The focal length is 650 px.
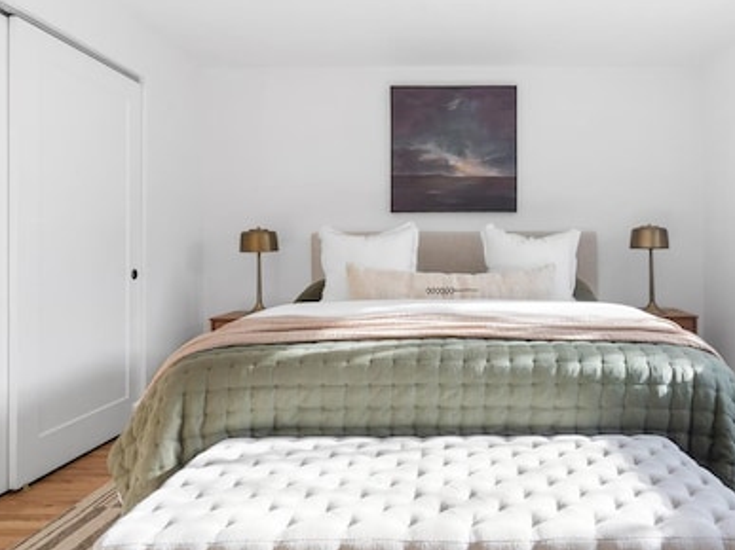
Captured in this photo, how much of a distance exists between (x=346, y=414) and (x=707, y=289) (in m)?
3.38

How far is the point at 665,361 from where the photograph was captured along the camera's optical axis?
1.89 m

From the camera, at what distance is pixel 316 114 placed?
15.2 ft

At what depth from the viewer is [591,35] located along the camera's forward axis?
3774mm

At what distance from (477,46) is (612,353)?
271cm

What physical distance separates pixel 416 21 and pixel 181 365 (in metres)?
2.49

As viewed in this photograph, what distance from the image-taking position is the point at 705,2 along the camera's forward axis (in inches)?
128

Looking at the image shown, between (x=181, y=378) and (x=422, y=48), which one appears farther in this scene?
(x=422, y=48)

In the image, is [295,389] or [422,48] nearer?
[295,389]

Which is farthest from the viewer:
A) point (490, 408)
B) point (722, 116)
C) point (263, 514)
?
point (722, 116)

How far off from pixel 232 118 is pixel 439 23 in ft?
5.70

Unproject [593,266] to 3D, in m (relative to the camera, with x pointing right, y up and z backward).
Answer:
(1.54, 0.06, -4.26)

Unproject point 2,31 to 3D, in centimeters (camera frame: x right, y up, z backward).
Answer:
(-146, 99, -287)

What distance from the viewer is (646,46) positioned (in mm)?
3944

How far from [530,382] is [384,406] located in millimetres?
443

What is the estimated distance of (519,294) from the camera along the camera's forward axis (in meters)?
3.28

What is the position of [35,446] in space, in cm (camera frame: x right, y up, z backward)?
(-140, -73, -300)

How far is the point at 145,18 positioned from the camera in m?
3.82

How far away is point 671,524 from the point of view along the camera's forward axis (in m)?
1.18

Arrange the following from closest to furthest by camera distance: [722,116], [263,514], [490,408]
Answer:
1. [263,514]
2. [490,408]
3. [722,116]

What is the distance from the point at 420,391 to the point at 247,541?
31.6 inches

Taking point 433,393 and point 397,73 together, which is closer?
point 433,393

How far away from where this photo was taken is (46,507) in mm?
2707
